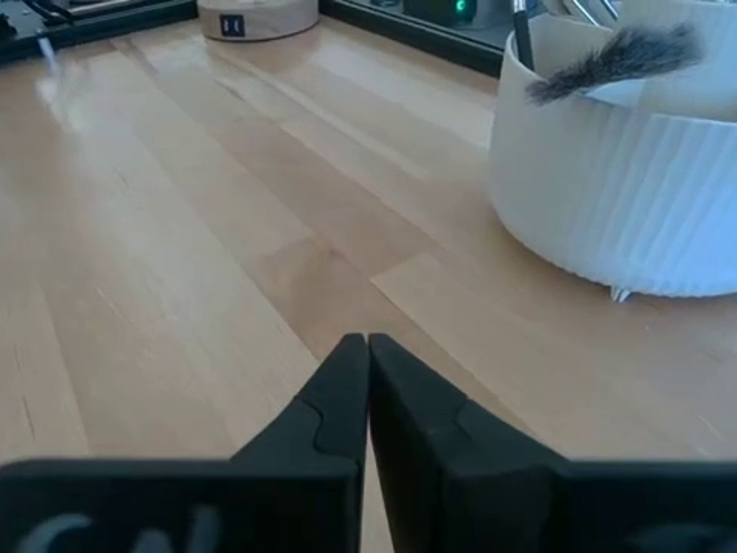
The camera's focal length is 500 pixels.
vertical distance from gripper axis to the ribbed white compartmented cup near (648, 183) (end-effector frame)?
2.7 centimetres up
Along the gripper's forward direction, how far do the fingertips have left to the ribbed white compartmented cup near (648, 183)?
approx. 6.5 centimetres
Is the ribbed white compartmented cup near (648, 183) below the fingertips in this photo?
no
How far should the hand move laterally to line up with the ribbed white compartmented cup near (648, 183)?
9.4 centimetres to the right
